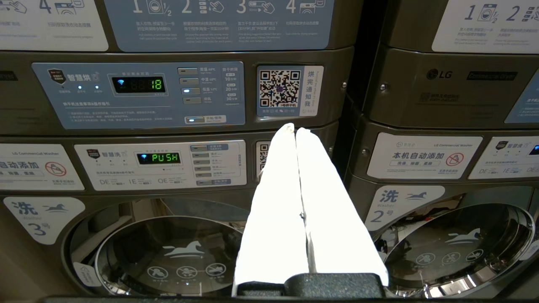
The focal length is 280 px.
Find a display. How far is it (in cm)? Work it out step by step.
Pixel: (128, 84)
Edges: (114, 85), (164, 84)
Size in the image = sqrt((164 - 114)^2 + (85 - 84)^2) = 50 px
True size: about 6.8 cm
Distance from the camera = focal length * true size / size in the image = 280 * 6.8 / 50 = 38.1 cm
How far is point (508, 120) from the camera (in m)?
0.471
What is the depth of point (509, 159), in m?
0.529
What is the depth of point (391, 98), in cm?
45.2
